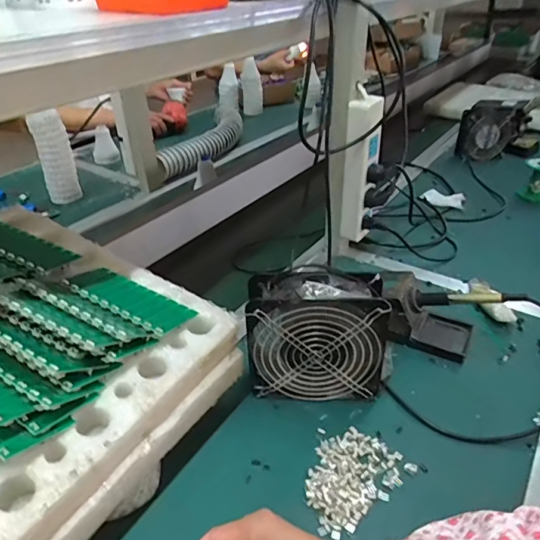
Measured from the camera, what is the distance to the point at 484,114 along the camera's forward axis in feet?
3.822

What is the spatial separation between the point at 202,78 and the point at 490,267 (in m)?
1.483

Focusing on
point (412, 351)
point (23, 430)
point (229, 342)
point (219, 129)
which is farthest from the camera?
point (219, 129)

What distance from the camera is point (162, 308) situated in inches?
18.76

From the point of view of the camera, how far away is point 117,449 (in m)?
0.363

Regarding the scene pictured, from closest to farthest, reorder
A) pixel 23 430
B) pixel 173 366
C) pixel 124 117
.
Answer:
pixel 23 430, pixel 173 366, pixel 124 117

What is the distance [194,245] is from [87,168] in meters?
0.550

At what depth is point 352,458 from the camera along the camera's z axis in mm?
470

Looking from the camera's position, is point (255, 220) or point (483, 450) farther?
point (255, 220)

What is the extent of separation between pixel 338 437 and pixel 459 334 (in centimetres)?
24.5

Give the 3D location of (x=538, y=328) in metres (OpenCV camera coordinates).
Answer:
(0.371, 0.081, 0.625)

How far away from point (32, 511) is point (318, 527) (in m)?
0.244

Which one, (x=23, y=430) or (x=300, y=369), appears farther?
(x=300, y=369)

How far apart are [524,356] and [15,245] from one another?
643 mm

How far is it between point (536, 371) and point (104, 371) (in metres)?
0.517

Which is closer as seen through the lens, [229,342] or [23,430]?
[23,430]

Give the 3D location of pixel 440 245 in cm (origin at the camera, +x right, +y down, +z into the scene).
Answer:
(32.0, -4.5, 84.8)

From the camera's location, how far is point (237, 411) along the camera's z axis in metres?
0.518

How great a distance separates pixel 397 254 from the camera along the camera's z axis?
77.6 cm

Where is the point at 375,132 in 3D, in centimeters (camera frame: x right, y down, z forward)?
(15.7, -20.4, 67.4)

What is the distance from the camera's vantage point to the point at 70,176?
99.4 centimetres

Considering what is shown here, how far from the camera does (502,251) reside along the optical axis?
3.247 ft

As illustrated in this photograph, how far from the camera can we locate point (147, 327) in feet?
1.427
